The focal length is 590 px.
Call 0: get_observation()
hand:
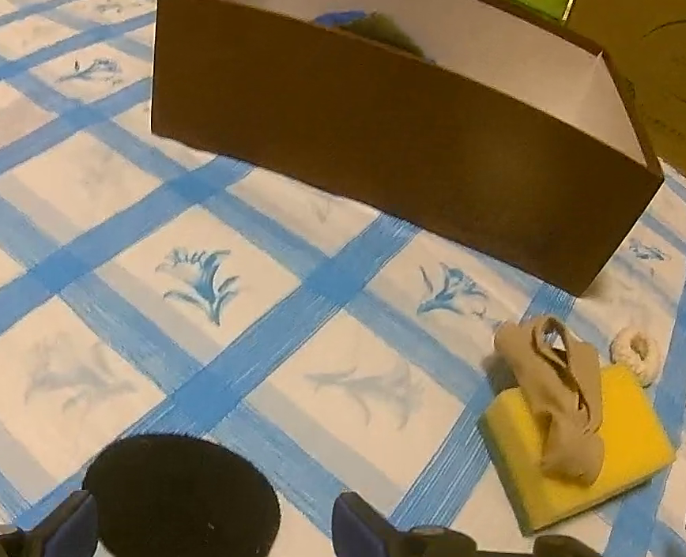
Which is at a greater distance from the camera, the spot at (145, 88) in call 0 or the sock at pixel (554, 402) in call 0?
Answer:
the spot at (145, 88) in call 0
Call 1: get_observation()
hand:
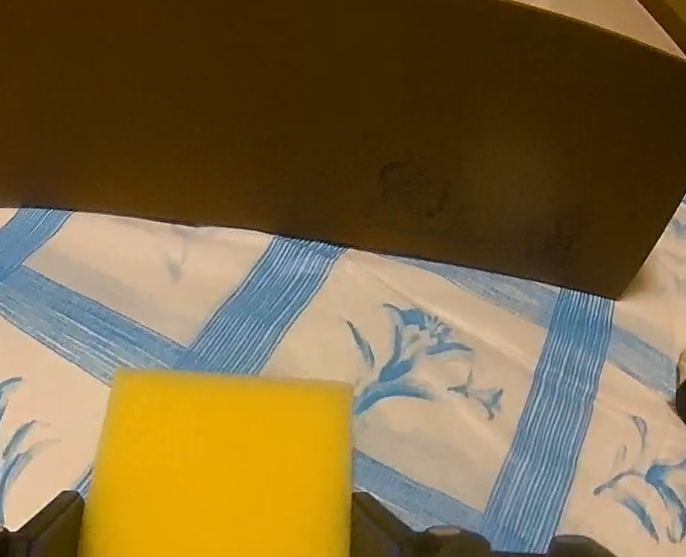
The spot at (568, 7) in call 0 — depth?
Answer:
about 64 centimetres
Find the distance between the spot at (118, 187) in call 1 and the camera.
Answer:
about 23 centimetres
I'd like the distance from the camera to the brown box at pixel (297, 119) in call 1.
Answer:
about 20 centimetres
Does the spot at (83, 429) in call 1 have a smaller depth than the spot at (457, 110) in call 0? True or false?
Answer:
true
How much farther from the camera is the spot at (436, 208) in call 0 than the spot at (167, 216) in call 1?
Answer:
15 centimetres
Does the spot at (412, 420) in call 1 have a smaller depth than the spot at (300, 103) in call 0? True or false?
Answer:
true
